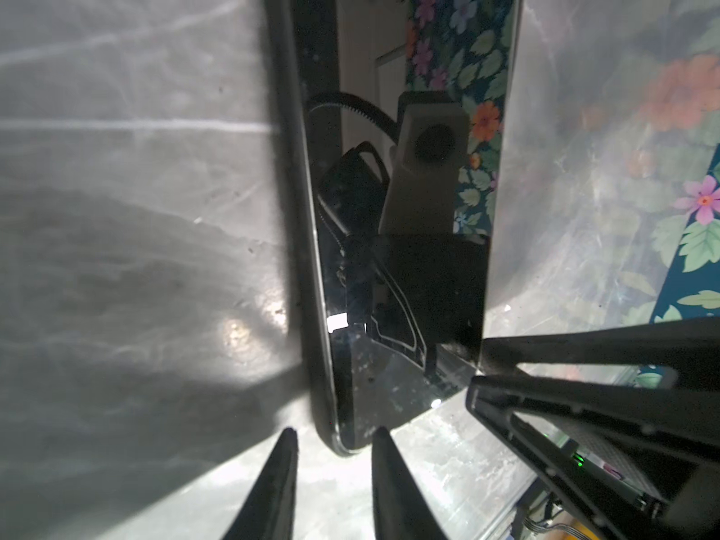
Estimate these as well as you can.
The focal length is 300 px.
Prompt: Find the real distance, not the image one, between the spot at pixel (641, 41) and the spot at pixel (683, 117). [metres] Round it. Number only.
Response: 0.16

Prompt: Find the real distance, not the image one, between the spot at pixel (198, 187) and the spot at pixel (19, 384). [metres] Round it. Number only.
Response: 0.05

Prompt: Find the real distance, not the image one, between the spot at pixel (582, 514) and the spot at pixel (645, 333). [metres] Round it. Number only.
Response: 0.06

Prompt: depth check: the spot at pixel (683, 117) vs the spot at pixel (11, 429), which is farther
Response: spot at pixel (683, 117)

